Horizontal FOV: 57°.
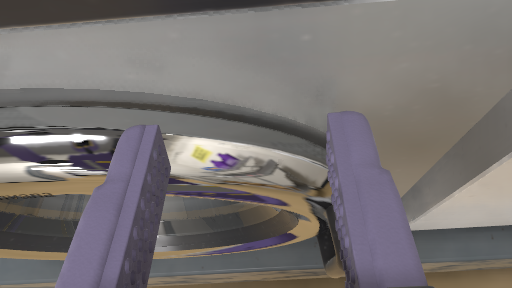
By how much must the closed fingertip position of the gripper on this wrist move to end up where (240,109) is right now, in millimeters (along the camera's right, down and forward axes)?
(-7, -22, 177)

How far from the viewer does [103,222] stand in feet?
0.326

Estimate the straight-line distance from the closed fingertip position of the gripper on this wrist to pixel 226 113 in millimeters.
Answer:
185

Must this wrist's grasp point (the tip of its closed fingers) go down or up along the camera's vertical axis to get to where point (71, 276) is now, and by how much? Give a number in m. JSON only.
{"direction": "down", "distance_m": 0.026}

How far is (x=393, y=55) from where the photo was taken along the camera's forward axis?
231 mm

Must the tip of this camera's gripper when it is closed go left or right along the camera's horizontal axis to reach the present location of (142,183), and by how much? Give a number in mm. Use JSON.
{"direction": "left", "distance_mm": 23}

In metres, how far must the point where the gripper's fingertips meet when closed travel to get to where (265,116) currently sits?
0.191

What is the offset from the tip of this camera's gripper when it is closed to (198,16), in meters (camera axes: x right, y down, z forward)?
(-0.021, -0.052, 0.063)

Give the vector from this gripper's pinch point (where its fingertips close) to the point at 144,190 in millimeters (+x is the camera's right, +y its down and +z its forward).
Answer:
(-23, 12, -21)

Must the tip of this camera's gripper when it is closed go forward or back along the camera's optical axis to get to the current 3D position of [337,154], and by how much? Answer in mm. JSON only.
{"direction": "back", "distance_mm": 20}

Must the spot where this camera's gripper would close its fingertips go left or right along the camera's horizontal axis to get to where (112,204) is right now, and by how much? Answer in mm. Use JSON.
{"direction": "left", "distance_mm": 29}

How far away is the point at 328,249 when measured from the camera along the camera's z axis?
488 millimetres

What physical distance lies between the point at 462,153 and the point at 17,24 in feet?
1.542

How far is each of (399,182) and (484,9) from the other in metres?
0.306

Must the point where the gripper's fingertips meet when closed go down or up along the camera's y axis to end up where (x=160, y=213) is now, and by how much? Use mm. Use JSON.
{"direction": "down", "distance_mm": 19}

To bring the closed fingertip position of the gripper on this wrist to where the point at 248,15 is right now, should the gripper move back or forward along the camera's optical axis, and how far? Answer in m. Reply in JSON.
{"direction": "forward", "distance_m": 0.064}

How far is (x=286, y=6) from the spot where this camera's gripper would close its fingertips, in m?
0.083

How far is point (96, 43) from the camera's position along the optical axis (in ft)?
0.685

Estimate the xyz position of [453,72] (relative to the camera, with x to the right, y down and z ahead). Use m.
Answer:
(0.106, -0.038, 0.252)

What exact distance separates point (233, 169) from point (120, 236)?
0.607 ft
